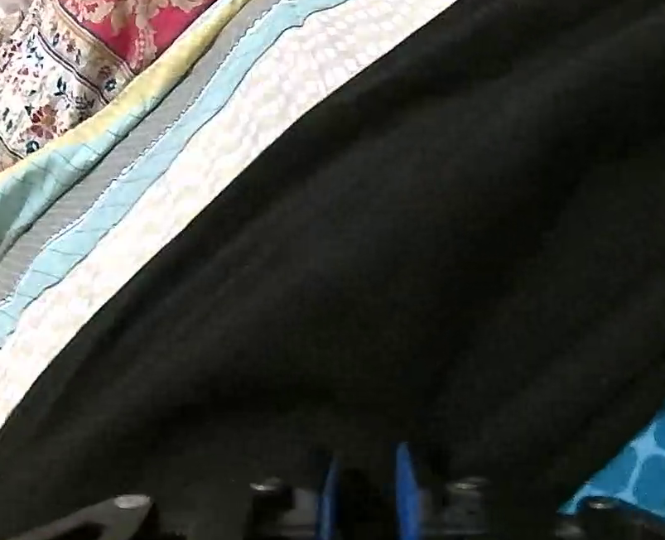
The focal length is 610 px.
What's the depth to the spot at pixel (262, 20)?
about 454 millimeters
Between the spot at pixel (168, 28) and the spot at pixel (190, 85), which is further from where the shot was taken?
the spot at pixel (168, 28)
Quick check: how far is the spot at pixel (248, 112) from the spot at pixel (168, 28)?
about 348 millimeters
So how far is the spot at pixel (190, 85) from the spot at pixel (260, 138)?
about 244 millimeters
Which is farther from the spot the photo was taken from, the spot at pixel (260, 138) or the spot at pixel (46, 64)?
the spot at pixel (46, 64)
